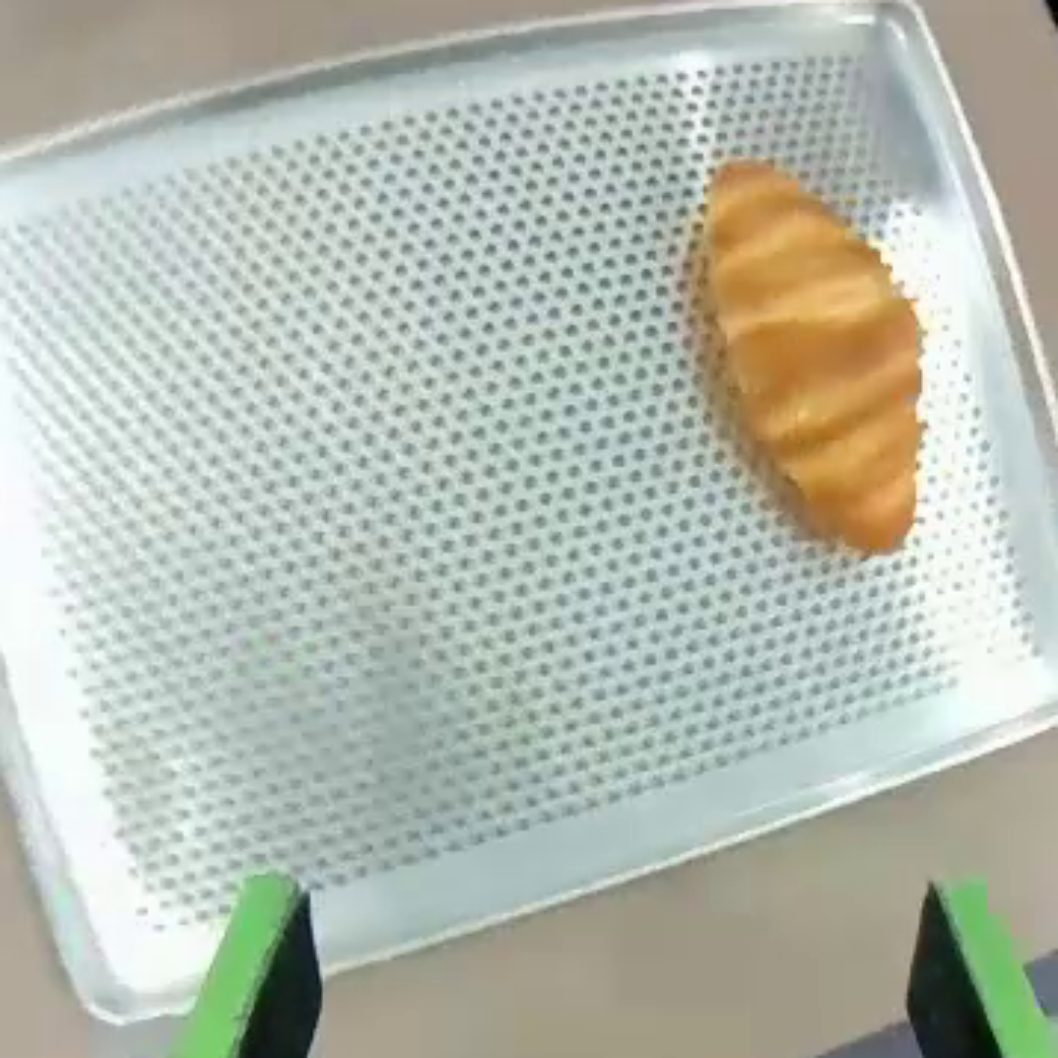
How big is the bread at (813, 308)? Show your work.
Actual size ≈ 13.7 cm
Endpoints: (782, 172), (870, 552)
Size in pixels = √((870 − 782)² + (552 − 172)²) = 390 px
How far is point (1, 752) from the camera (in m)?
0.31
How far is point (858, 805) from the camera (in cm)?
38.5
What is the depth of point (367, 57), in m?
0.34
